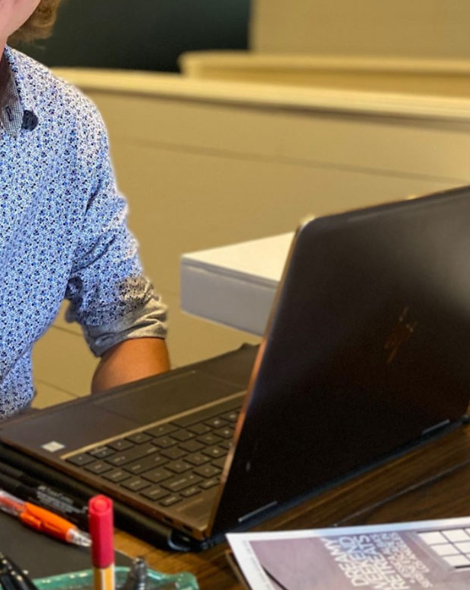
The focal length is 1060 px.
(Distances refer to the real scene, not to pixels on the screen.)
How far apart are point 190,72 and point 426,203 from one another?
306 cm

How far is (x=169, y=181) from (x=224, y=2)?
164 inches

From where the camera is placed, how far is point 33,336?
1317 millimetres

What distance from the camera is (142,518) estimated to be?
29.7 inches

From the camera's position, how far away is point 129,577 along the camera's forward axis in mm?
500

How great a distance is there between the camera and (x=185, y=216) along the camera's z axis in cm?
244

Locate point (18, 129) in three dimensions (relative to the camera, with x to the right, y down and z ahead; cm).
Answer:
(-25, -19, 123)

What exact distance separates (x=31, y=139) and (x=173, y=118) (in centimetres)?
116

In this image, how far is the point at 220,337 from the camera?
2.29m

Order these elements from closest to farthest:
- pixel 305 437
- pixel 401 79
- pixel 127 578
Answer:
1. pixel 127 578
2. pixel 305 437
3. pixel 401 79

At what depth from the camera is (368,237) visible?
665mm

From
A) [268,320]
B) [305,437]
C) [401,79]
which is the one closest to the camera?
[268,320]

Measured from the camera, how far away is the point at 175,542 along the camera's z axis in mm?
733

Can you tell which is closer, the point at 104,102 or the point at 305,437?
the point at 305,437

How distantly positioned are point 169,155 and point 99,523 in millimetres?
2005

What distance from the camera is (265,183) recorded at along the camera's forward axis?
2234 millimetres

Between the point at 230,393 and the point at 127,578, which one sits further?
the point at 230,393

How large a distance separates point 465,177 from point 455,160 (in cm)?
4

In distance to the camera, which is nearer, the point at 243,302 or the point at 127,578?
the point at 127,578

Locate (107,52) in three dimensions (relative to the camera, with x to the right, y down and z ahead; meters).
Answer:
(-0.71, -1.35, 5.88)

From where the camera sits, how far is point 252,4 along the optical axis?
5.83 meters

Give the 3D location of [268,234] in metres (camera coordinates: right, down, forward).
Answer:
(0.07, -0.13, 2.28)

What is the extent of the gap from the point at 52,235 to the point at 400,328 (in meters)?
0.63
